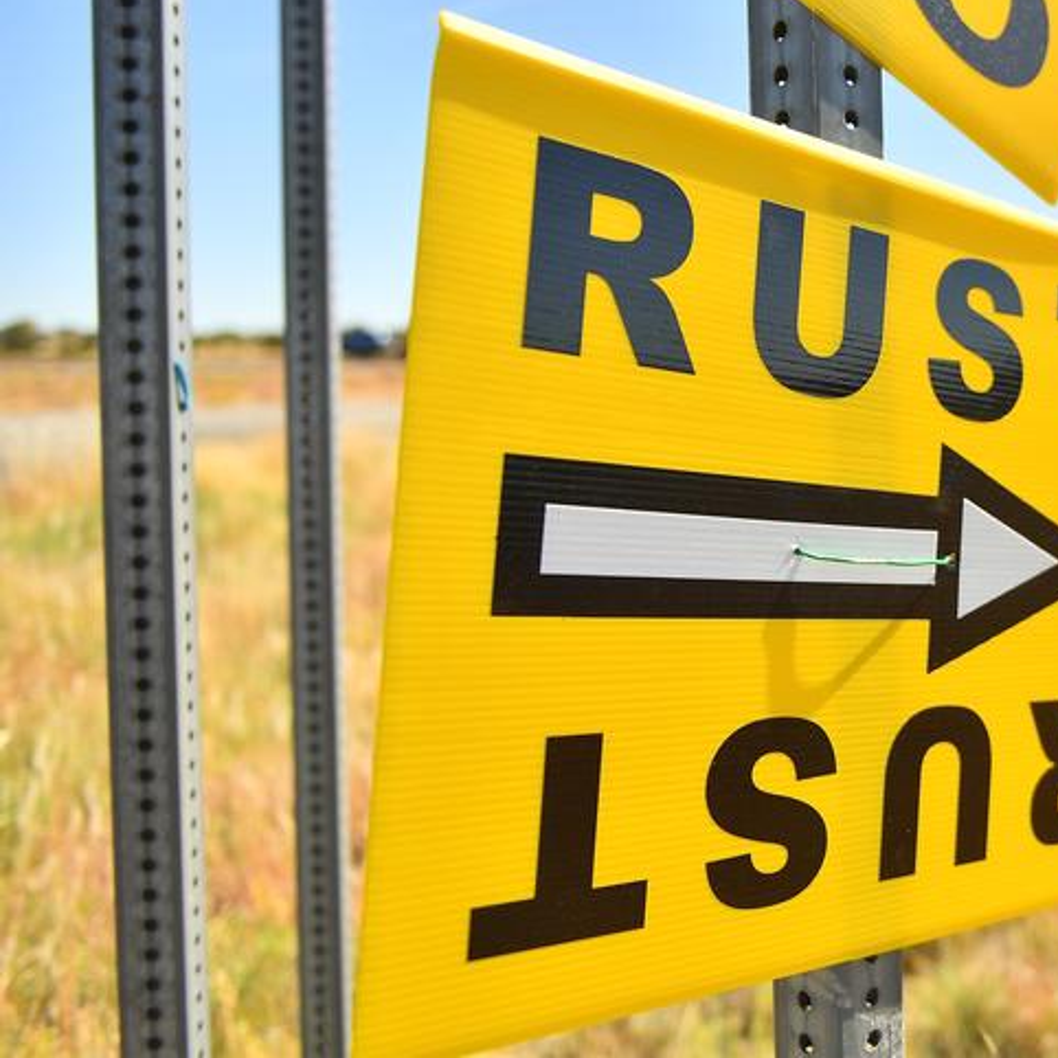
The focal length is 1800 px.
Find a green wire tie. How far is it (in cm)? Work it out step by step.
Location: (876, 560)
Edges: (793, 552), (953, 563)
Span in the image = √((953 − 793)² + (563 − 552)²) = 160 px
Real span ≈ 9.0 cm
Depth = focal length × real span ÷ span in the image = 1800 × 9.0 ÷ 160 = 101.2 cm
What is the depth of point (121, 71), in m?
0.94
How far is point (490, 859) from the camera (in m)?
0.87
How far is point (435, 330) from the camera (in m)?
0.85
